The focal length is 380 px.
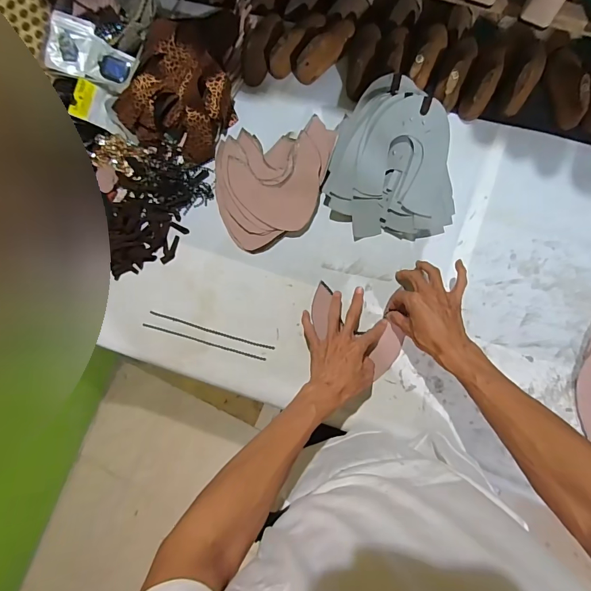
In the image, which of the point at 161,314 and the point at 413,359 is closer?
the point at 413,359

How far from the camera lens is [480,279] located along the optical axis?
24.49 inches

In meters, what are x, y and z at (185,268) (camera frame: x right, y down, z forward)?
(-0.204, -0.051, 0.702)

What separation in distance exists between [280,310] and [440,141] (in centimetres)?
37.5

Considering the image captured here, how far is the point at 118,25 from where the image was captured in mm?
706

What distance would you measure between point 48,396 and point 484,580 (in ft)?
5.102

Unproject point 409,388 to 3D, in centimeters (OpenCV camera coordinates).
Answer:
(18.9, 15.3, 61.9)

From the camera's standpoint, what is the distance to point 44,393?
138.1cm

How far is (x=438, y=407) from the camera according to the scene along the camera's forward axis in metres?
0.609

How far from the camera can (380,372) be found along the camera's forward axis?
0.627 meters

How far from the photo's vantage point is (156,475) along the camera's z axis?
1.509 m

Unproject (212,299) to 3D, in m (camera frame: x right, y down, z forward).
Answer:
(-0.151, 0.008, 0.688)

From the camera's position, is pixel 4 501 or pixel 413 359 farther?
pixel 4 501

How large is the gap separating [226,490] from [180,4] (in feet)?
2.851

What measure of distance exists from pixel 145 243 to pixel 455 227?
560 mm

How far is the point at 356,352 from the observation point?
0.550 m

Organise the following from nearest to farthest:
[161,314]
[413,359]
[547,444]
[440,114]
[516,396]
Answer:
[547,444], [516,396], [440,114], [413,359], [161,314]

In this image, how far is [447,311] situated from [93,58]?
2.535 feet

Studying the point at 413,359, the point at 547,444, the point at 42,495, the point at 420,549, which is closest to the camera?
the point at 420,549

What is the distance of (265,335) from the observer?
66.4 centimetres

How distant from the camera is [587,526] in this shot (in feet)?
1.078

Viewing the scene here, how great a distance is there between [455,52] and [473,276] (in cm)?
38.0

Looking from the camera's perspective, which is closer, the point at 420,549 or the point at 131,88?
the point at 420,549
